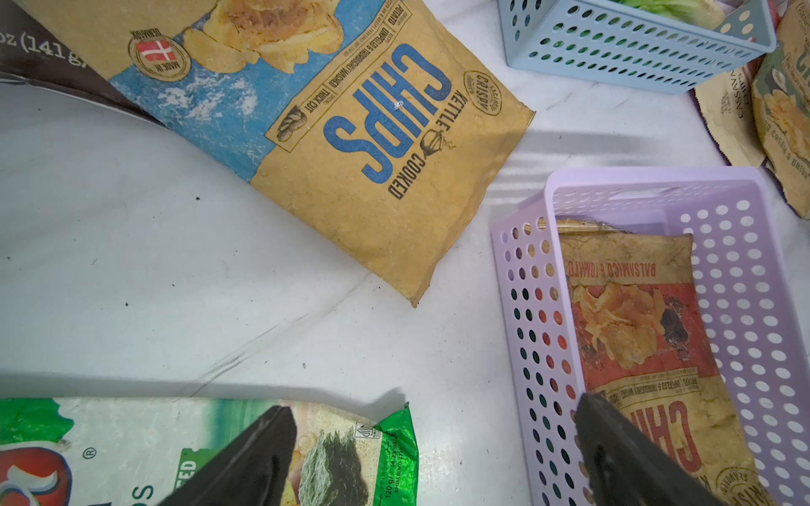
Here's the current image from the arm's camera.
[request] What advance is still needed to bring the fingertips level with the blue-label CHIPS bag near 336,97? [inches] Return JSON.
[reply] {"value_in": 6.4}
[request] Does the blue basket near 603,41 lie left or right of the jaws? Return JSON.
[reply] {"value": "right"}
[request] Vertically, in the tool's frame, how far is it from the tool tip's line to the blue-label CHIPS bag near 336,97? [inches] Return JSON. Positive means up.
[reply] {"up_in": 3.6}
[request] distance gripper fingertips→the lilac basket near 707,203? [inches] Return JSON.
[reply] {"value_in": 14.3}
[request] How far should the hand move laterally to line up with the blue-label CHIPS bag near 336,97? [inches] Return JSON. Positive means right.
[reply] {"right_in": -2.3}
